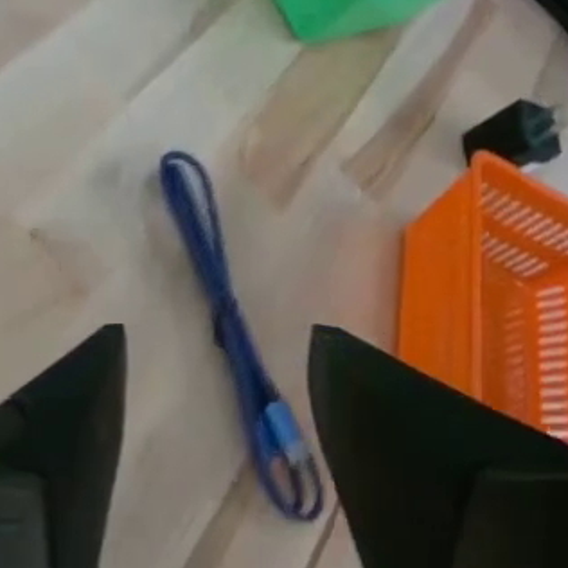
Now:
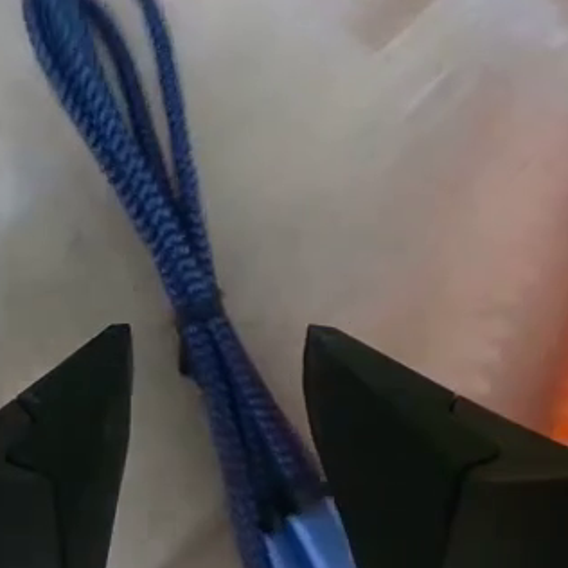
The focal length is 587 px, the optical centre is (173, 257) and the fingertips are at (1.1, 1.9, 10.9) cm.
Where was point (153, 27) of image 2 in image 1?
[207, 189]
